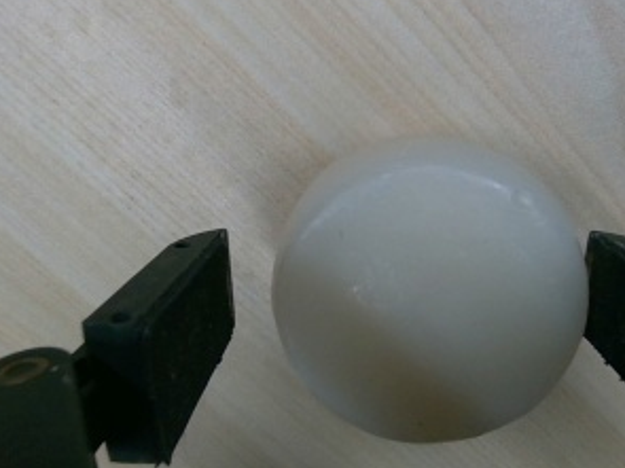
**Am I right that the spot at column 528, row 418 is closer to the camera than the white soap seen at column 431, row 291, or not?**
No

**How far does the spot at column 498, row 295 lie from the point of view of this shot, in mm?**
~76 mm

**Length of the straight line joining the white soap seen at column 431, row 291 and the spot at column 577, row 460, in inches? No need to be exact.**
~5 in

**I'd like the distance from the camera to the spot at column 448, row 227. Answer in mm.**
~74 mm

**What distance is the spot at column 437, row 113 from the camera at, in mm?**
~117 mm

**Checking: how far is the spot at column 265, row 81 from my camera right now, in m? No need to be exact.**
~0.12 m

